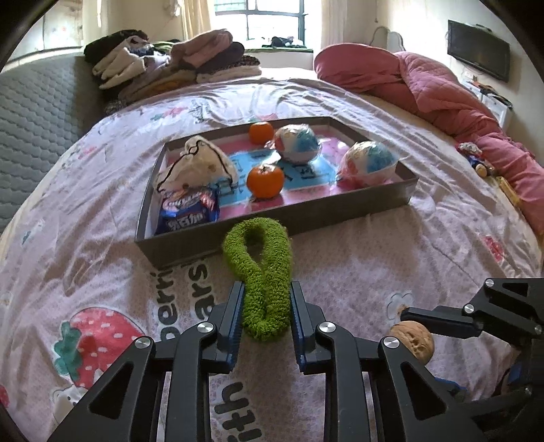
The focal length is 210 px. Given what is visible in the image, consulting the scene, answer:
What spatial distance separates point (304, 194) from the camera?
0.722 feet

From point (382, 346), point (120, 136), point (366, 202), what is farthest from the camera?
point (120, 136)

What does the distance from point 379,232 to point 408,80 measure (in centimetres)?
77.8

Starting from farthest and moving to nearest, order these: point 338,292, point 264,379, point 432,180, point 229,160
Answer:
1. point 432,180
2. point 229,160
3. point 338,292
4. point 264,379

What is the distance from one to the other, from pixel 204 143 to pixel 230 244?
13.1 cm

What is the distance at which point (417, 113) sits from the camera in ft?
1.743

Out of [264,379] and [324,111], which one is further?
[324,111]

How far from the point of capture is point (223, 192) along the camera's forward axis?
23.2 centimetres

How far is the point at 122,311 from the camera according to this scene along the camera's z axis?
13.5 cm

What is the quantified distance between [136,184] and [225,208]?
16.2 cm

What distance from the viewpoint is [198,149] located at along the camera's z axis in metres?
0.203

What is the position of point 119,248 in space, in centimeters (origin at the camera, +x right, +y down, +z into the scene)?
(-15.8, 1.6, 18.3)

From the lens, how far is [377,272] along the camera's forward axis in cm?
15.5

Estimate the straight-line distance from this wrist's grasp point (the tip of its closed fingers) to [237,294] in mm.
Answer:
30

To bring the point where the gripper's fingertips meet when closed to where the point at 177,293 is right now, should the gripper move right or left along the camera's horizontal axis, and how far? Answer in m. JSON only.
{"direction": "left", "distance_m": 0.071}

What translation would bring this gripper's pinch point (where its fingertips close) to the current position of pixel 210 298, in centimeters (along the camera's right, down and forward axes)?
(-4.3, 1.4, 1.7)

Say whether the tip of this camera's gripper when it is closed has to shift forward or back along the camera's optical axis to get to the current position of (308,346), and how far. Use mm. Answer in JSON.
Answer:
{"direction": "back", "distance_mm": 58}

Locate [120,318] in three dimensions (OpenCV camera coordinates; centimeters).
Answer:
(-12.1, 7.0, 12.9)

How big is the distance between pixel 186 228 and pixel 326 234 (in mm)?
120

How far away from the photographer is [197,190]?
19.4 cm

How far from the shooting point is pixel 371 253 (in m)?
0.167

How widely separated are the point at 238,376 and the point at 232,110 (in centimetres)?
52.7

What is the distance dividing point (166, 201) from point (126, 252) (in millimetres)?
70

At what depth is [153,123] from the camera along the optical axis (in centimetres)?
43.7

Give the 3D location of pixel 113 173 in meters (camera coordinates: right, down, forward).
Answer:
(-0.275, -0.106, 0.286)

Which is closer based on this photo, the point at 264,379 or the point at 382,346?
the point at 382,346
